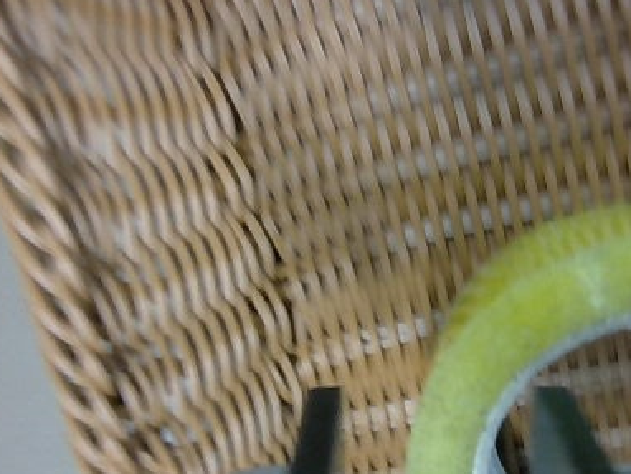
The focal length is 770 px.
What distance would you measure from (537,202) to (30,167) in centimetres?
13.4

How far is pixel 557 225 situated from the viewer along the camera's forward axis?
7.89 inches

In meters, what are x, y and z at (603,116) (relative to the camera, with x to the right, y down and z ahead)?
(0.081, -0.034, 0.212)

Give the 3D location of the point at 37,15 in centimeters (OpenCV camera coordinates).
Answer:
(-6.5, -5.2, 18.7)

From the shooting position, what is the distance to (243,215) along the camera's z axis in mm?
231

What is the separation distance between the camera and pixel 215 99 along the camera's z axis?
231 millimetres

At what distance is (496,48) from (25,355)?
18.4 centimetres

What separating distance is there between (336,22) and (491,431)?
0.414ft

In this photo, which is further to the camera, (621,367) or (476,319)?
(621,367)

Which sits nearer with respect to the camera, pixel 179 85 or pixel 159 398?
pixel 159 398

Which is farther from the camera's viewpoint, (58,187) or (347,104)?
(347,104)

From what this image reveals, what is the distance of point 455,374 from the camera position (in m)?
0.166

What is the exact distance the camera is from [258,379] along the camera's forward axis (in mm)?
231

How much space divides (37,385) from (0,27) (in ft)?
0.447

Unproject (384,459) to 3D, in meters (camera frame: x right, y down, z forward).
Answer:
(0.021, 0.069, 0.235)

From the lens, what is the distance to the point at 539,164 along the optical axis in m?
0.217

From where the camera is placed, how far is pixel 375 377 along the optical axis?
0.234m

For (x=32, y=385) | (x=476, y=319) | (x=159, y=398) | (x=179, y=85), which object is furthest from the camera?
(x=32, y=385)

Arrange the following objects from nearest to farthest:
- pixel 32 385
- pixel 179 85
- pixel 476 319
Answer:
pixel 476 319 < pixel 179 85 < pixel 32 385

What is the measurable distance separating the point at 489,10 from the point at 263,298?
107mm

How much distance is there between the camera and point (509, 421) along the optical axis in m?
0.222

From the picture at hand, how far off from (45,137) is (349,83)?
0.087 metres

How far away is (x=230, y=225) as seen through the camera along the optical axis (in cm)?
22.9
